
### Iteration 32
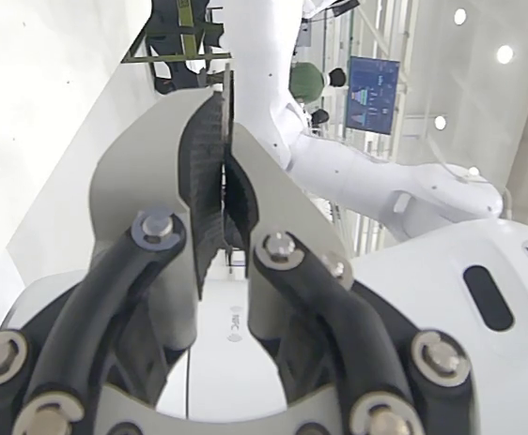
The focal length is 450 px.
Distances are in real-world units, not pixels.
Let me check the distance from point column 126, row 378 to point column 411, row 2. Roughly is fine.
Roughly 240 inches.
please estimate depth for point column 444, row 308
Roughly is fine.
Roughly 17 inches.
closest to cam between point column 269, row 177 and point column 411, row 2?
Point column 269, row 177.
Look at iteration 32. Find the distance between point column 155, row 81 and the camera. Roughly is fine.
Roughly 115 inches.
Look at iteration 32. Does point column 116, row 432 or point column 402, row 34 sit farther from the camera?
Point column 402, row 34.

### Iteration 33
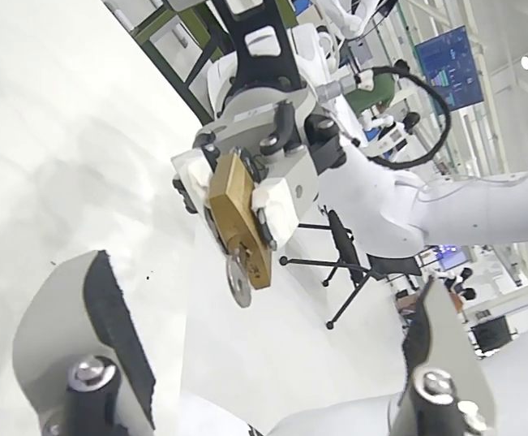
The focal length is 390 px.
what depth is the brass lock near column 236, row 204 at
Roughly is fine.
Roughly 5 inches.
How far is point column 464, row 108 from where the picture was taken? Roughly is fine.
Roughly 209 inches.
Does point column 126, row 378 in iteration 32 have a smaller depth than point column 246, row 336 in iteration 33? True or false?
True.
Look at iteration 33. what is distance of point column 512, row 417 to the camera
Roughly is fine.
Roughly 11 inches.
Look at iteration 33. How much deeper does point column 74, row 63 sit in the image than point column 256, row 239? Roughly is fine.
Roughly 12 inches.
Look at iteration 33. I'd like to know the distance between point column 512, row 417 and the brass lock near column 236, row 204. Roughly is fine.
Roughly 11 inches.
